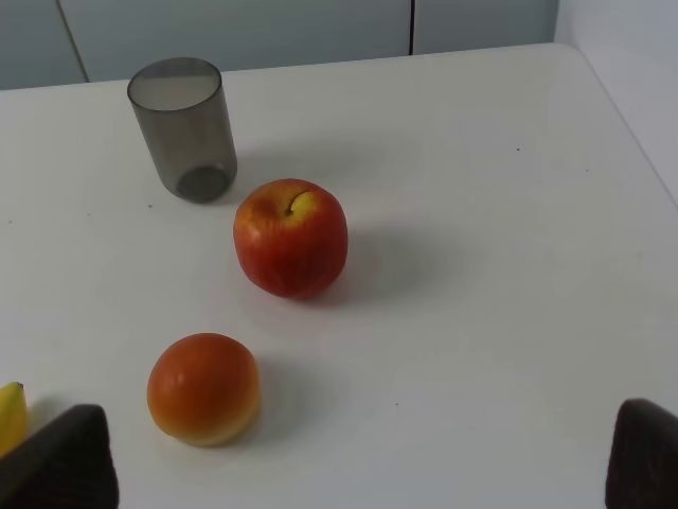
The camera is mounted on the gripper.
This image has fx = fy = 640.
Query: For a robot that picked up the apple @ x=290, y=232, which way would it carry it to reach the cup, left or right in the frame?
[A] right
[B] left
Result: B
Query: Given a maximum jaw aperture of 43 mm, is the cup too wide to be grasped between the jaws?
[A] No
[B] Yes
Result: B
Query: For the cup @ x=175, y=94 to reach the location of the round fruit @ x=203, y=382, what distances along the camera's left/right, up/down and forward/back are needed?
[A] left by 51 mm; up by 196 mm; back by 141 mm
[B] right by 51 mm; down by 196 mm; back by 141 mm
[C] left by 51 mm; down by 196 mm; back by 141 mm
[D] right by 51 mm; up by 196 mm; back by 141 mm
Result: B
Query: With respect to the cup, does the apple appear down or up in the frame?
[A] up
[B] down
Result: B
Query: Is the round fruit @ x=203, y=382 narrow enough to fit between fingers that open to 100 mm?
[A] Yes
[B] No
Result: A
